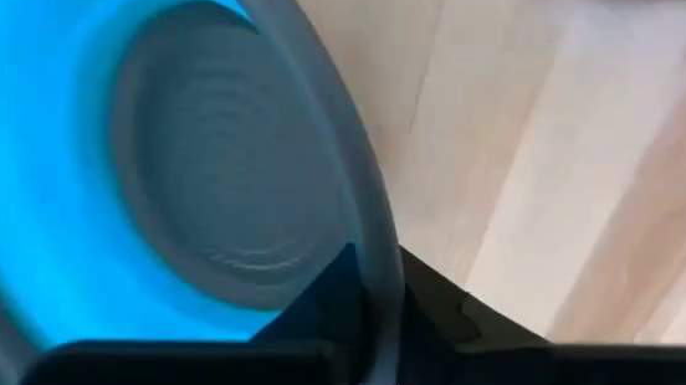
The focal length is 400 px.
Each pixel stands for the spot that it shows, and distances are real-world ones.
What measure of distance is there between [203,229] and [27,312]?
0.235 ft

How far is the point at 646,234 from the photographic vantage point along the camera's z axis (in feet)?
0.54

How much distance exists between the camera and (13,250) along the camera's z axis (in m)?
0.15

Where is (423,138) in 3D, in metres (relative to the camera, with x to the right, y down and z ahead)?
(0.034, -0.023, 0.170)

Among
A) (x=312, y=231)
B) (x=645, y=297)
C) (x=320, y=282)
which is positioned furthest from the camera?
(x=645, y=297)

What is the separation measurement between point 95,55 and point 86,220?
0.212ft

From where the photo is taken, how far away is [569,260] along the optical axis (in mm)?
178

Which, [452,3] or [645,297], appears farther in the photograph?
[645,297]

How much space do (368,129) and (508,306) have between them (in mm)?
108

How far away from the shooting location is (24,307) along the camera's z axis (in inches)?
5.93

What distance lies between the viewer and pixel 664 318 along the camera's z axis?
179 mm

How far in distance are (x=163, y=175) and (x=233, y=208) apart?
3.4 cm

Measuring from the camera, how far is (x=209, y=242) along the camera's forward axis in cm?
16.4

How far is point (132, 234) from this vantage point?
168mm

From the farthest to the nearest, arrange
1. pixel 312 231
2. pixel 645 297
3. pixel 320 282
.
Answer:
pixel 645 297 → pixel 312 231 → pixel 320 282

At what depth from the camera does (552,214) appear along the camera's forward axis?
171mm

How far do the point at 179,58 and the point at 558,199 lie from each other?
6.28 inches

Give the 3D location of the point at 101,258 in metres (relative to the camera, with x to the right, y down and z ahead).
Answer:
(-0.098, 0.027, 0.161)

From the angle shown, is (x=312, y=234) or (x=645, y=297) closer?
(x=312, y=234)

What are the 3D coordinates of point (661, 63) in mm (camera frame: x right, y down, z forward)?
(111, -45, 141)

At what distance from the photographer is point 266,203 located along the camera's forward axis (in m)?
0.15

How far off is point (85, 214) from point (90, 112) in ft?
0.13

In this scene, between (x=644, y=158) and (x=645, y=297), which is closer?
(x=644, y=158)
